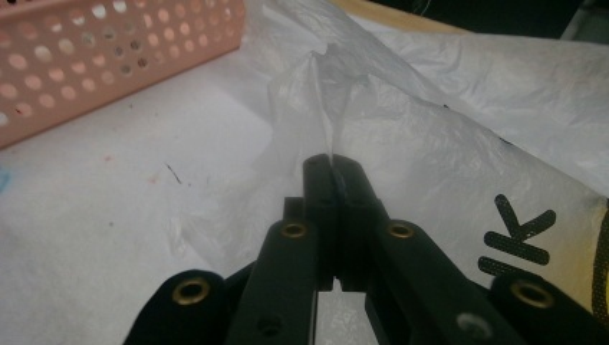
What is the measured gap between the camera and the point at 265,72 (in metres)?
0.291

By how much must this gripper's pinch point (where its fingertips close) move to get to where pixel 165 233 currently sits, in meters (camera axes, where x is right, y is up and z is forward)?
(-0.086, -0.028, 0.062)

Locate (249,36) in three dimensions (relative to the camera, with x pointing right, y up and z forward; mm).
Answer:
(-56, 138, 317)

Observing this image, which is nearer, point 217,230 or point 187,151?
point 217,230

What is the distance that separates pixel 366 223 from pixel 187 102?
0.227m

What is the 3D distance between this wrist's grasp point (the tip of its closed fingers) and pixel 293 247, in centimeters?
4.8

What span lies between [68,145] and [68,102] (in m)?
0.036

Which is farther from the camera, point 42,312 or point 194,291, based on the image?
point 42,312

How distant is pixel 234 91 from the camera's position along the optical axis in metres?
0.271

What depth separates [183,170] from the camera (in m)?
0.208

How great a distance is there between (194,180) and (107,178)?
59 mm

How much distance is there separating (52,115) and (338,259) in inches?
10.21

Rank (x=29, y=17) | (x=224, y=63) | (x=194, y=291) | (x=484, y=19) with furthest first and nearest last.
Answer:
(x=484, y=19) > (x=224, y=63) > (x=29, y=17) > (x=194, y=291)

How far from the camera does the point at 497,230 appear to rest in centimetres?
16.6

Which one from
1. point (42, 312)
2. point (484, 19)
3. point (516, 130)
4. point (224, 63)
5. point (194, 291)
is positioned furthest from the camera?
point (484, 19)

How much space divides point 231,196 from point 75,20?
16.5 centimetres

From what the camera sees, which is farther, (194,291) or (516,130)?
(516,130)

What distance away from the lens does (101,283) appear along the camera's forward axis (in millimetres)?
155

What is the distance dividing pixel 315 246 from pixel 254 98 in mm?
215

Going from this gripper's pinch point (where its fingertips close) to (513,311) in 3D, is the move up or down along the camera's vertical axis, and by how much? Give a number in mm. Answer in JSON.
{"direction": "down", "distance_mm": 17}

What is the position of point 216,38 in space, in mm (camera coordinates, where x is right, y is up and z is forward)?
(-84, 128, 297)

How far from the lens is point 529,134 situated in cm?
23.8

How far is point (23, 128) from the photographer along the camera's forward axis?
0.740ft

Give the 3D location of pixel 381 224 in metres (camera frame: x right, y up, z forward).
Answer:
(0.018, -0.012, 0.074)

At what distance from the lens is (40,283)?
0.156 meters

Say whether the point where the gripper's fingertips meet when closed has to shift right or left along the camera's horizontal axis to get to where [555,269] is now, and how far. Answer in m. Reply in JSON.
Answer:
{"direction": "right", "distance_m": 0.113}

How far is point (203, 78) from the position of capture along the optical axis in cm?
28.7
